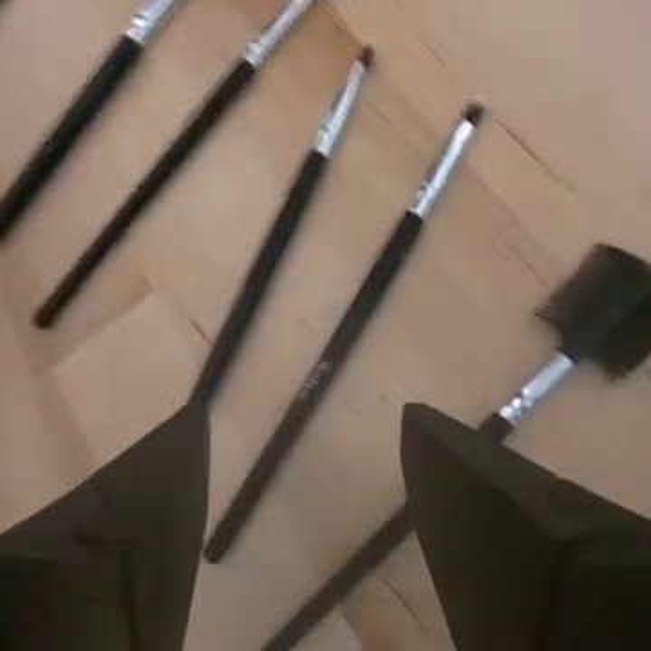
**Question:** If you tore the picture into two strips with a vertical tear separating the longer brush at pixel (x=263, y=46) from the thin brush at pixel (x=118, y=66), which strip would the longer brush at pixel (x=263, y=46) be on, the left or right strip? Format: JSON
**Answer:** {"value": "right"}

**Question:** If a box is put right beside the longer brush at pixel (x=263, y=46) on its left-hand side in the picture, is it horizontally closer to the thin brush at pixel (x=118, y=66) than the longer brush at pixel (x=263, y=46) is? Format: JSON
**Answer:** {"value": "yes"}

